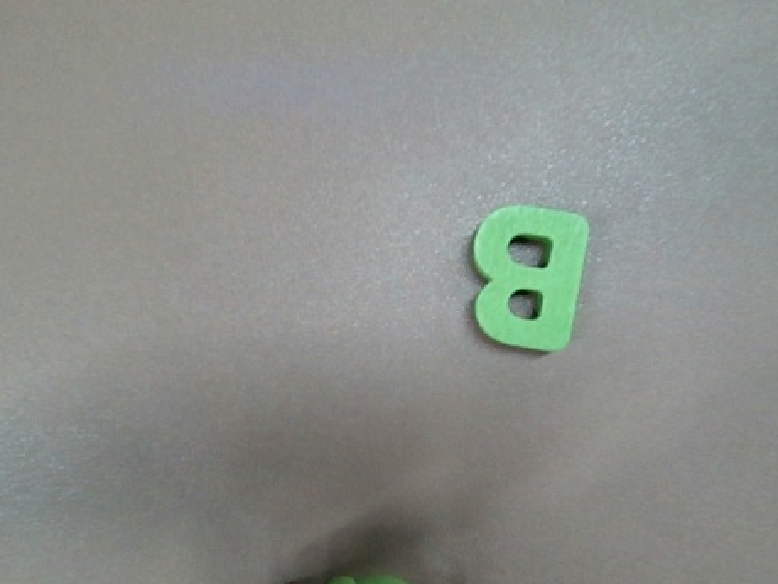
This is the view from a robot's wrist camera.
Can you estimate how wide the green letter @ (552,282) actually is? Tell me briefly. About 2.3 cm.
